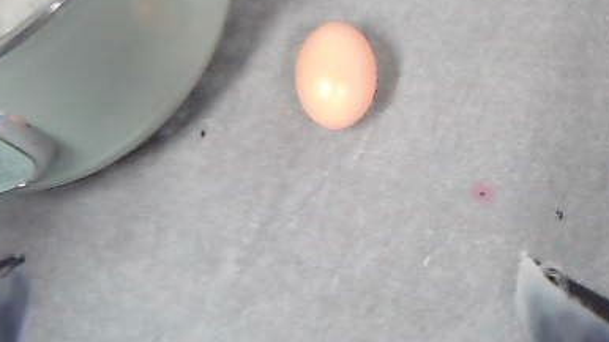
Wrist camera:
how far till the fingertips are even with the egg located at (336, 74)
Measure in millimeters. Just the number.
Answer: 230
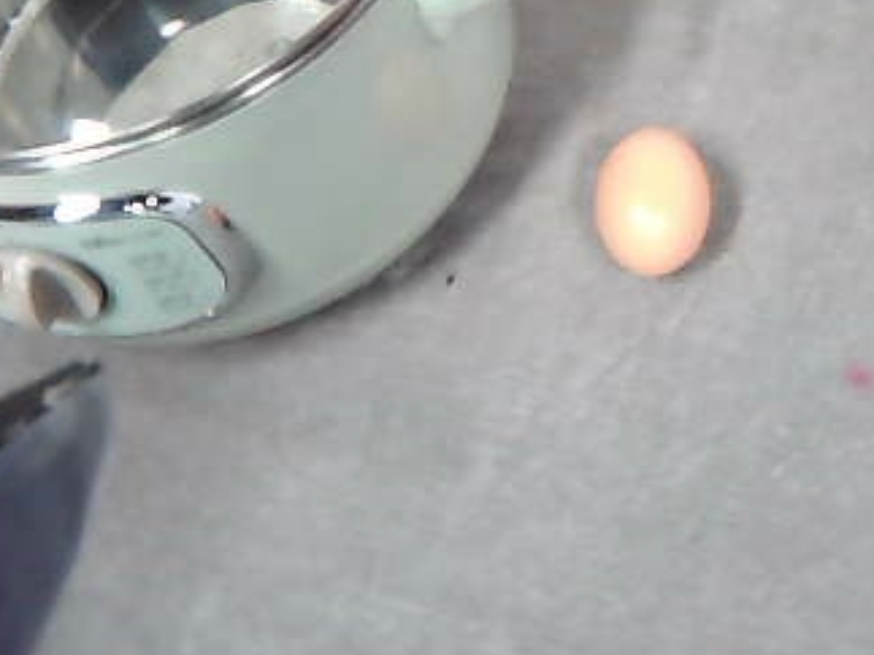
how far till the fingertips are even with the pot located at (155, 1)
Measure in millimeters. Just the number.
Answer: 394
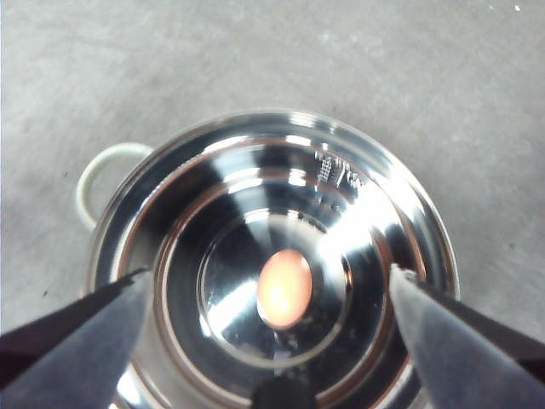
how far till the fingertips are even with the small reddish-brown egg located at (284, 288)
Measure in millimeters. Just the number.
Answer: 163
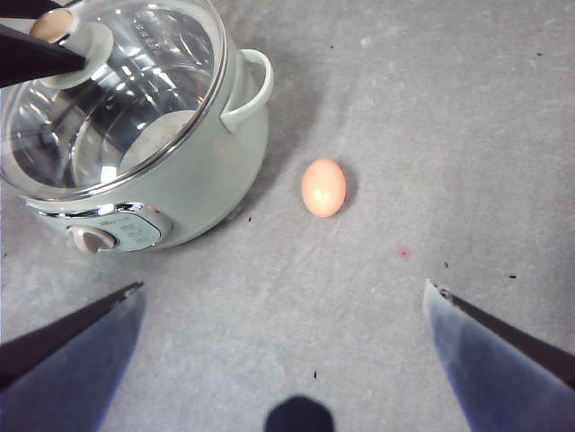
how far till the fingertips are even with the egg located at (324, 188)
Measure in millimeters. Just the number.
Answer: 241
